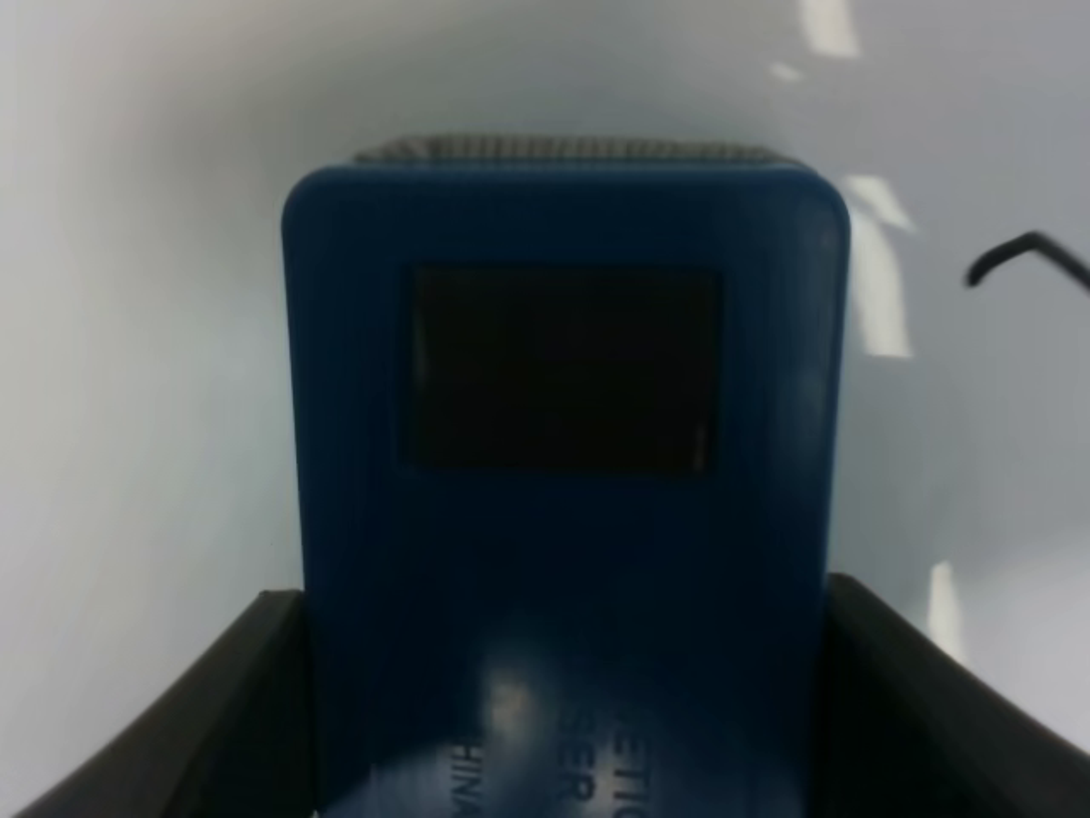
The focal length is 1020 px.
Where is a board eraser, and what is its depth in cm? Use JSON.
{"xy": [562, 426], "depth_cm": 9.7}
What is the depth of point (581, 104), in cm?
12.5
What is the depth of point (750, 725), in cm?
10.2
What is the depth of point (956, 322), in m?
0.13
